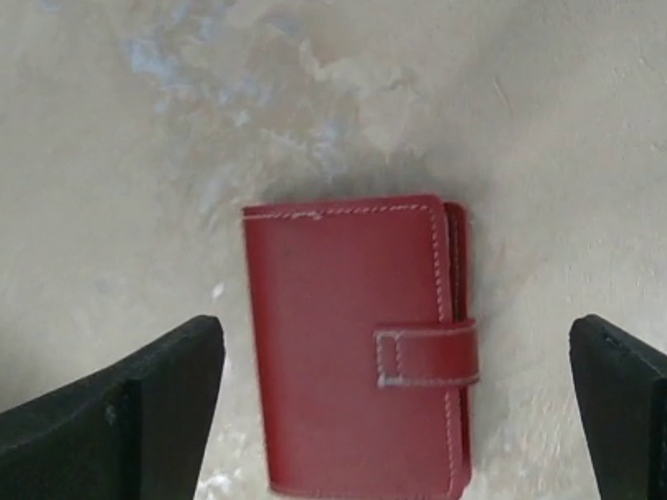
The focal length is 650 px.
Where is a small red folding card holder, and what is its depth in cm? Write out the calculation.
Position in the image: (365, 335)
Edge pixels: (353, 201), (378, 499)
Size in the image = sqrt((378 - 353)^2 + (499 - 201)^2) = 299 px
Physical size ≈ 10.2 cm
Distance from the camera = focal length * physical size / size in the image = 650 * 10.2 / 299 = 22.2 cm
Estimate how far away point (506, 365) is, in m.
0.23
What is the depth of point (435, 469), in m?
0.22
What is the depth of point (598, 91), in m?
0.21
